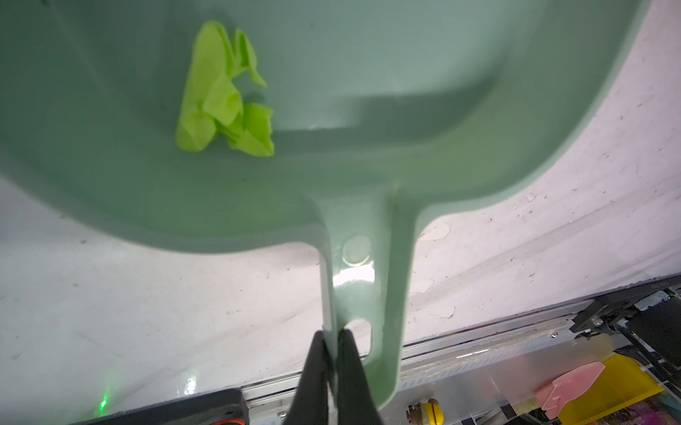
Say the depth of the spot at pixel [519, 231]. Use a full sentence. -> The camera sees the spot at pixel [519, 231] at a depth of 15.2 cm.
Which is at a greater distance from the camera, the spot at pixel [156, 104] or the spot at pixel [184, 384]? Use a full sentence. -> Looking at the spot at pixel [156, 104] and the spot at pixel [184, 384], the one further back is the spot at pixel [184, 384].
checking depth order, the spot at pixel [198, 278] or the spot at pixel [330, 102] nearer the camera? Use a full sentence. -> Out of the spot at pixel [198, 278] and the spot at pixel [330, 102], closest to the camera is the spot at pixel [330, 102].
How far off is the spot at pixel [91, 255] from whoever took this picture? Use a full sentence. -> The scene depth at the spot at pixel [91, 255] is 8.9 cm.
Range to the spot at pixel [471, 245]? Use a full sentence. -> From where the picture was taken, the spot at pixel [471, 245] is about 14.7 cm away.
